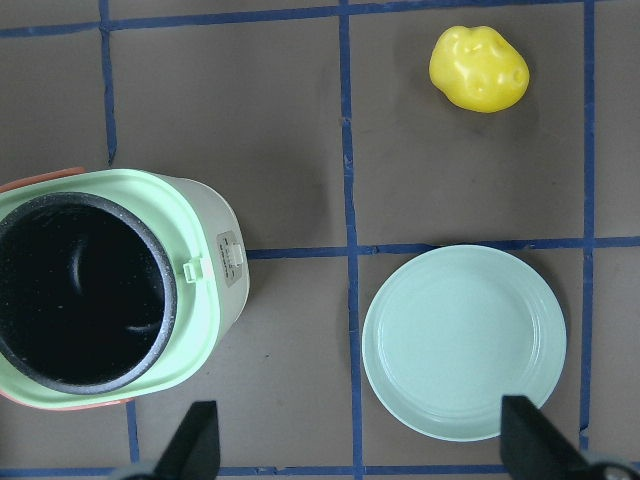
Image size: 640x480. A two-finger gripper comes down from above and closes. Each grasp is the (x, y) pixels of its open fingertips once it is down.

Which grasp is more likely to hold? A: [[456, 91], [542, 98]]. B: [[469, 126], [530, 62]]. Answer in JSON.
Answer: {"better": "B", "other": "finger_hits_object"}

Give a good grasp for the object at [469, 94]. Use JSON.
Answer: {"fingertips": [[436, 105], [499, 31]]}

